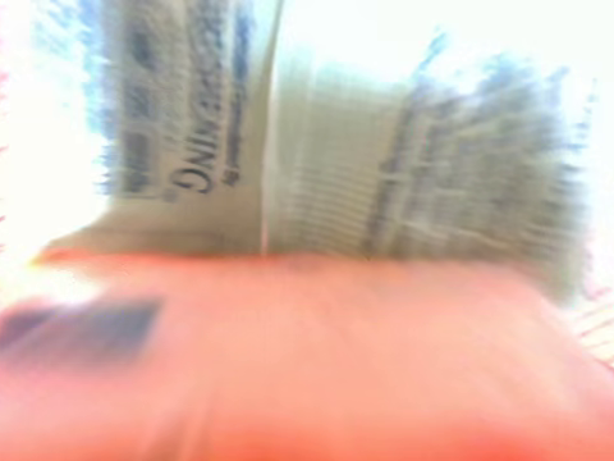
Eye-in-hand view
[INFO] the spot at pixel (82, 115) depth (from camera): 5.5 inches
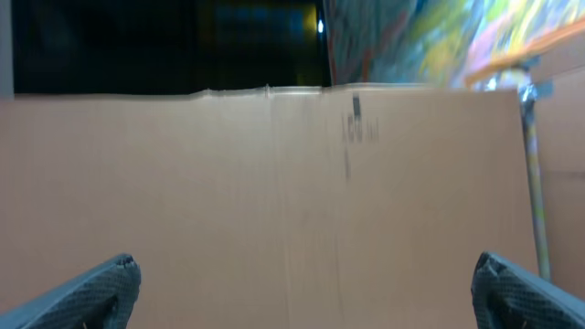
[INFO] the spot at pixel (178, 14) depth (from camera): 80.4 inches
